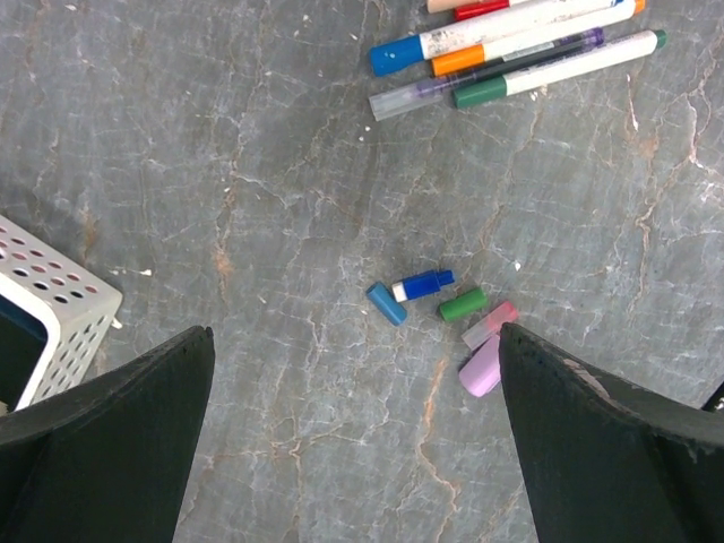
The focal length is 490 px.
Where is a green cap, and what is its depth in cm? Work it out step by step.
Location: (484, 91)
Opposite edges: (454, 100), (504, 85)
Size in the image = √((504 - 454)² + (100 - 85)²) = 52 px
Real size ≈ 3.0 cm
Distance from the camera = focal length · real size / size in the image = 490 · 3.0 / 52 = 28.3 cm
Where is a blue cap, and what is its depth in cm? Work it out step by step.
Location: (394, 55)
Opposite edges: (371, 63), (421, 48)
Size in the image = √((421 - 371)² + (63 - 48)²) = 52 px
Real size ≈ 3.0 cm
Distance from the camera = focal length · real size / size in the image = 490 · 3.0 / 52 = 28.3 cm
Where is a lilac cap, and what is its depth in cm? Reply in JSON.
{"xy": [481, 370], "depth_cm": 32.1}
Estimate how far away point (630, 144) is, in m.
0.300
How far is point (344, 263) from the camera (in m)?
0.332
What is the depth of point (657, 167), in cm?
30.1
